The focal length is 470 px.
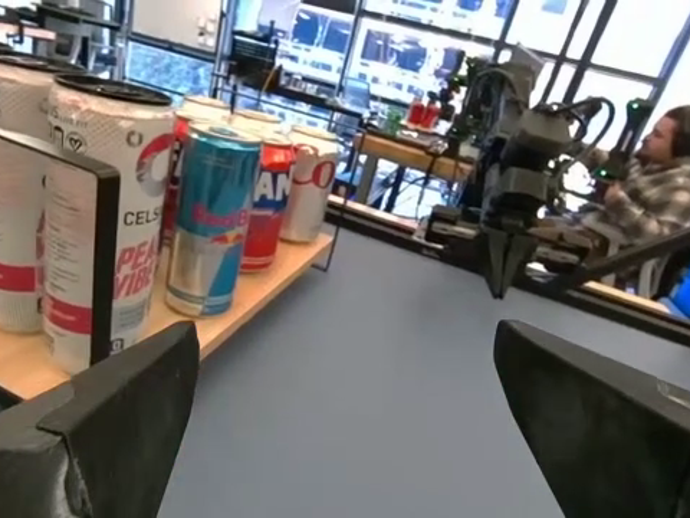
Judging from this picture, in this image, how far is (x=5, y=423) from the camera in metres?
0.057

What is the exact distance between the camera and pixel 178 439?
91 mm

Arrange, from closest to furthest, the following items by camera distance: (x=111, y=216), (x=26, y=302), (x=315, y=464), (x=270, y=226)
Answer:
(x=111, y=216), (x=26, y=302), (x=315, y=464), (x=270, y=226)

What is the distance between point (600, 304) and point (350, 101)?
3528 millimetres

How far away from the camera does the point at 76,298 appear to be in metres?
0.234

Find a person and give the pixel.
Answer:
[667, 144]

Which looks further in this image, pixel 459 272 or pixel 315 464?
pixel 459 272

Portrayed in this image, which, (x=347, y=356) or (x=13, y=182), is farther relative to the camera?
(x=347, y=356)

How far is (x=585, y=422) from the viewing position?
0.081 metres

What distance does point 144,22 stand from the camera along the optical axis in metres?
4.139

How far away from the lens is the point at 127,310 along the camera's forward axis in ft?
0.801

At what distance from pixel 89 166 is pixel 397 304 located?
478 millimetres

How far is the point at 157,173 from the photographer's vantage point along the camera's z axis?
0.226 metres

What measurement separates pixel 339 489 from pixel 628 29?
183.31 inches

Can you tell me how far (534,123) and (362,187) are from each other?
1.941 metres

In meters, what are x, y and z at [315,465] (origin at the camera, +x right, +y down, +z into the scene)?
(-0.021, 0.142, 0.319)

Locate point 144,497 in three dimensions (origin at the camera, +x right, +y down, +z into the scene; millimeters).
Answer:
(-34, 41, 76)

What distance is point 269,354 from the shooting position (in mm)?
426
